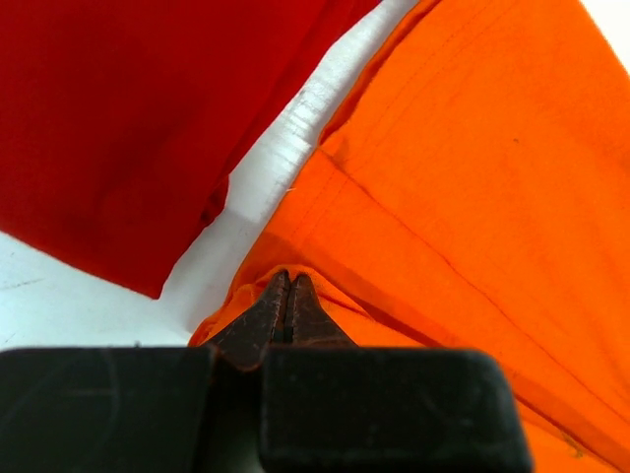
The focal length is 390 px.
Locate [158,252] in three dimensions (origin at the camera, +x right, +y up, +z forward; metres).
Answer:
(-0.059, -0.005, 0.153)

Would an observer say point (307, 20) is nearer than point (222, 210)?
Yes

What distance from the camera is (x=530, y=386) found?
219mm

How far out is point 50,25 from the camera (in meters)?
0.122

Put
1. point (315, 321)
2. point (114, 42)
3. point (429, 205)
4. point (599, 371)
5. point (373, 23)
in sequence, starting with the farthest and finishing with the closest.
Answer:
point (599, 371) → point (429, 205) → point (373, 23) → point (114, 42) → point (315, 321)

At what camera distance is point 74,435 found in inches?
1.20

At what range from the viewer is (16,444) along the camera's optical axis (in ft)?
0.099

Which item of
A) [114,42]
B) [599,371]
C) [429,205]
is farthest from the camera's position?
[599,371]

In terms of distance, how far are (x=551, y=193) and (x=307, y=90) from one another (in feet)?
0.417

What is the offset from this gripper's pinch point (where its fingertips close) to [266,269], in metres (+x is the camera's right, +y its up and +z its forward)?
(-0.013, 0.004, 0.022)

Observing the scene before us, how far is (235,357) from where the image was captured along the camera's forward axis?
0.073 metres

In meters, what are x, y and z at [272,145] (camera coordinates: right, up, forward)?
(-0.015, 0.039, 0.159)

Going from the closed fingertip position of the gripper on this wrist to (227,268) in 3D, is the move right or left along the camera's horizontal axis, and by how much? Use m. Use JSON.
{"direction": "left", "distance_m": 0.030}

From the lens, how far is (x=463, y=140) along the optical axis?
171mm

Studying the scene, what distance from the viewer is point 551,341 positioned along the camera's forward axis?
8.36 inches

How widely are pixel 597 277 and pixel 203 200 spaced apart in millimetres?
203

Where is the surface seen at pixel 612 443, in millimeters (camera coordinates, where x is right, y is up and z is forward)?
(188, -126, 237)

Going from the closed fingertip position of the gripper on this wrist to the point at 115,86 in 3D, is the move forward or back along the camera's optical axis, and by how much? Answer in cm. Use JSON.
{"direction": "back", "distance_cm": 2.0}

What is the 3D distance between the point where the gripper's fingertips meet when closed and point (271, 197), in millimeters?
40

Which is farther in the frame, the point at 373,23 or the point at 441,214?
the point at 441,214

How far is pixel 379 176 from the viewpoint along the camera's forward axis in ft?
0.558

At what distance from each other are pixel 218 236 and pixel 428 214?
0.096 m

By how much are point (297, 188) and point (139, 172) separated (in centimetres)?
6.3

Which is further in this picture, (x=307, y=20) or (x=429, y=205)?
(x=429, y=205)

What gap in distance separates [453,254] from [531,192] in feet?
0.153

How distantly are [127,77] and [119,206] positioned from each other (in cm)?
4.5

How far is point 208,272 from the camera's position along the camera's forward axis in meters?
0.173
